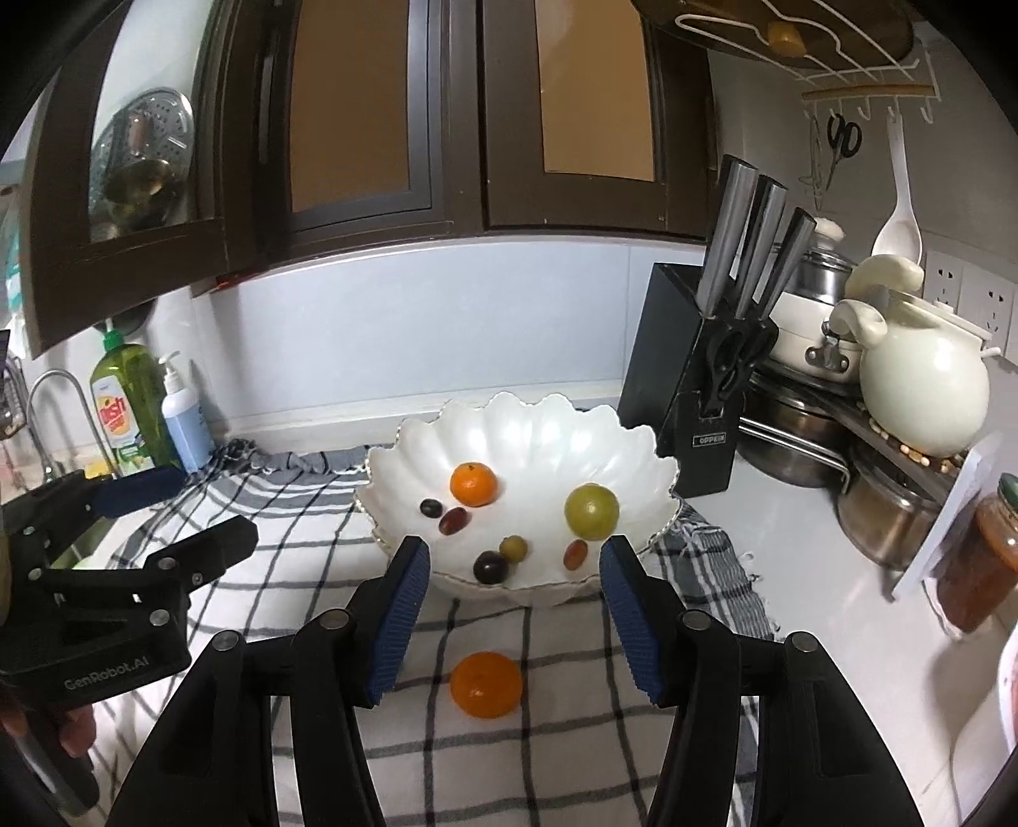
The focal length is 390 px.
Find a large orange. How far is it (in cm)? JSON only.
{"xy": [471, 483], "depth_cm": 37.2}
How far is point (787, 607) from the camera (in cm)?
25.2
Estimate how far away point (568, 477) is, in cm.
41.9
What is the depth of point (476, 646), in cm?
25.5
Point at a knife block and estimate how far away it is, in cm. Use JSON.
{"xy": [666, 383], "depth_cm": 36.0}
